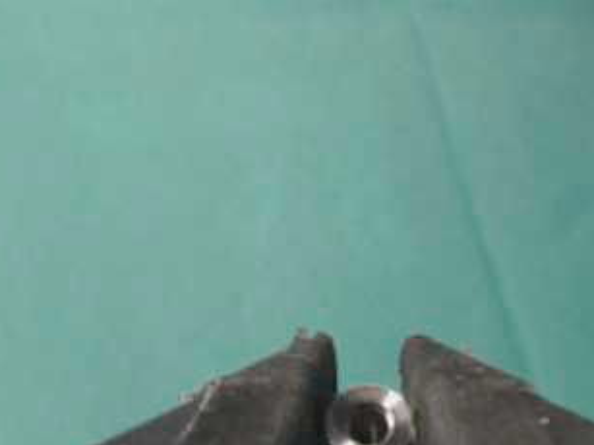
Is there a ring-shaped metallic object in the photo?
Yes, a shiny metallic object with a round hole is visible.

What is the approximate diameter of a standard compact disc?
A standard compact disc is approximately 12 centimetres in diameter.

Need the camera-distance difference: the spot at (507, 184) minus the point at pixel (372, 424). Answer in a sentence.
In this image, the spot at (507, 184) is behind the point at pixel (372, 424) by roughly 21.4 centimeters.

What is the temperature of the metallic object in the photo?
The temperature of the metallic object cannot be determined from the photo.

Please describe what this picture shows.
The picture shows two dark, worn gripper fingers at the bottom edge with a shiny, ring-shaped metallic object between them, against a plain teal-green surface with a faint crease or line on the right.

